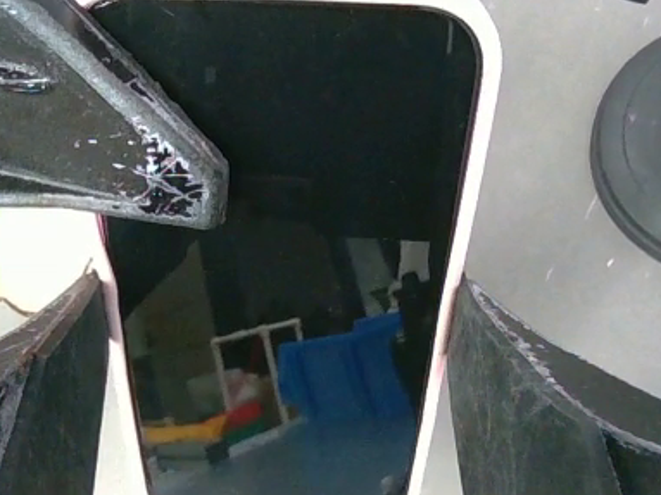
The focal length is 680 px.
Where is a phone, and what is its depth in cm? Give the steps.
Position in the image: (283, 333)
Endpoints: (109, 258), (467, 235)
Apparent span = √((467 − 109)² + (258 − 235)²) = 359 px
Real span ≈ 6.9 cm
Depth = focal length × real span ÷ apparent span = 680 × 6.9 ÷ 359 = 13.1 cm
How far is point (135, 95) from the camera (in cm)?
10.8
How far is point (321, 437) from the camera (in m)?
0.157
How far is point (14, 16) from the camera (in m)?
0.101
